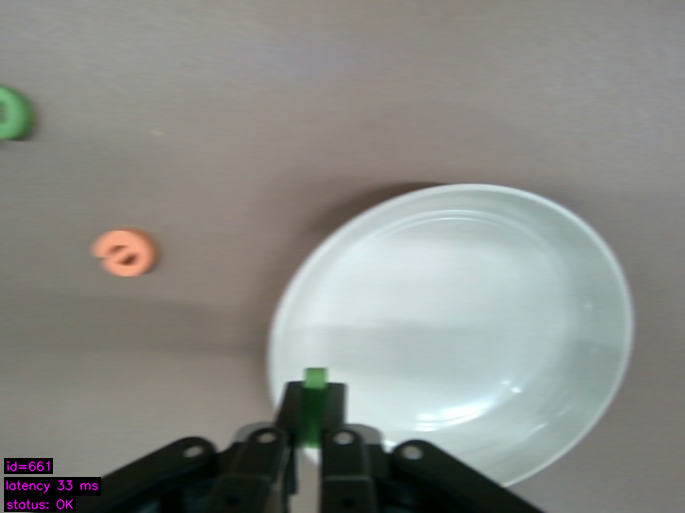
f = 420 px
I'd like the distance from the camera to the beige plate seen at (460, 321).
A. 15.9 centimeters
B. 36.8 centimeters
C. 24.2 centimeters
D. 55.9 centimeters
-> C
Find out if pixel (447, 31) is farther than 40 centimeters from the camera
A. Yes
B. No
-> B
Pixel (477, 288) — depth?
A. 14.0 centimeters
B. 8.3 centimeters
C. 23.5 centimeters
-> C
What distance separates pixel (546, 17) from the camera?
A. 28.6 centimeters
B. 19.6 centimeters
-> B
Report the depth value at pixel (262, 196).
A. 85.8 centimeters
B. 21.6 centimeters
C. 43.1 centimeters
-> B
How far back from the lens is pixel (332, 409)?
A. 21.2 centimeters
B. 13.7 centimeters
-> B
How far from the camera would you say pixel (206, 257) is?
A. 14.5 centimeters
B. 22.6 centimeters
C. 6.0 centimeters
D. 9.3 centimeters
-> B
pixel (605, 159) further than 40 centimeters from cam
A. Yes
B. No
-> B
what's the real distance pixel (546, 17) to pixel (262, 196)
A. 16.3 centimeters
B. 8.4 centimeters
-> A
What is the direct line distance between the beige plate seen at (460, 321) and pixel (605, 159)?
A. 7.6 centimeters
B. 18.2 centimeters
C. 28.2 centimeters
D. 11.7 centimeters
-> D
